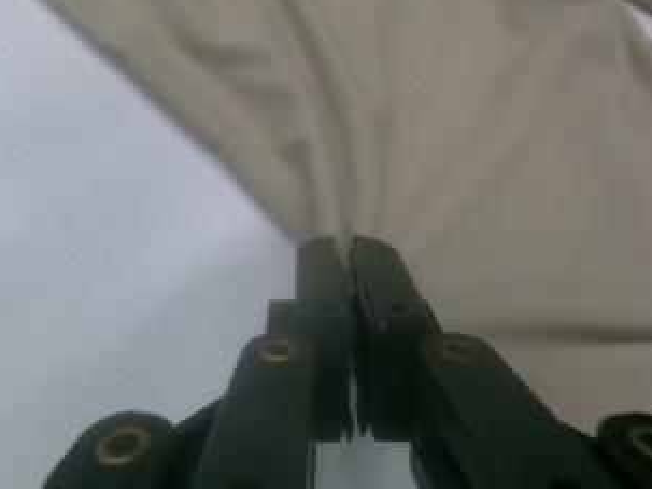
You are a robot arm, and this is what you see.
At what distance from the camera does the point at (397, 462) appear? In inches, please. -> 4.3 inches
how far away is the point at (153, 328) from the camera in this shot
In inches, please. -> 4.6 inches
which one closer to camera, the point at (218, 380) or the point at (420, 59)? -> the point at (218, 380)
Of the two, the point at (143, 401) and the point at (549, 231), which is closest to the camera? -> the point at (143, 401)
